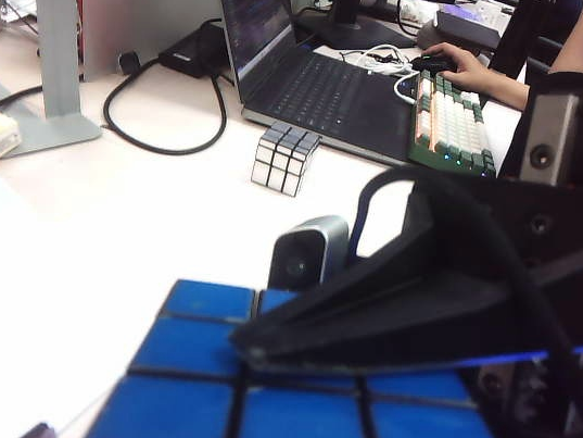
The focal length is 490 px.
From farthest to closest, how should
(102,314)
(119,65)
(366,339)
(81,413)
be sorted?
(119,65)
(102,314)
(81,413)
(366,339)

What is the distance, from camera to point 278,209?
545mm

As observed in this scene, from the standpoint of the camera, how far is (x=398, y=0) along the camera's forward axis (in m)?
1.35

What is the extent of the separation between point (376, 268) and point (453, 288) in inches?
0.67

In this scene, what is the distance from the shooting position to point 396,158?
2.243ft

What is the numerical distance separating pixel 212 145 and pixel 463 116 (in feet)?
1.49

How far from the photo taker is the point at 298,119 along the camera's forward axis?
0.71m

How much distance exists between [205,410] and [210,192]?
47.8cm

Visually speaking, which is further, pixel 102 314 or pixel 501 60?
pixel 501 60

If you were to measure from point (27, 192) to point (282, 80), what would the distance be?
1.508ft

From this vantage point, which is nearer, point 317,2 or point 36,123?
point 36,123

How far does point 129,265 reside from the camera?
1.388 ft

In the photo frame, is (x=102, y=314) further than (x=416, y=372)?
Yes

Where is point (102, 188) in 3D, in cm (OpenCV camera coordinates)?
(-19.2, -3.1, 50.3)

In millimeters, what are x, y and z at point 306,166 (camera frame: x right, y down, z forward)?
(17, -60, 565)

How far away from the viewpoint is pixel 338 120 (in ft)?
2.44

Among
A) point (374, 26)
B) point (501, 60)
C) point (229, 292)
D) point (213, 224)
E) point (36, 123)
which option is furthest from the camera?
point (374, 26)

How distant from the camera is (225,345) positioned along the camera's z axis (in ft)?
0.30

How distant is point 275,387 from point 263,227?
434 millimetres

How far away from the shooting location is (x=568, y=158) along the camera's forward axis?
0.13 meters

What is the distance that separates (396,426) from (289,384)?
0.059 feet

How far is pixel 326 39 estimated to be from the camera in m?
1.14

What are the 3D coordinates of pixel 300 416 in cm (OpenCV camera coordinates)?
(0.1, 3.0, 7.3)
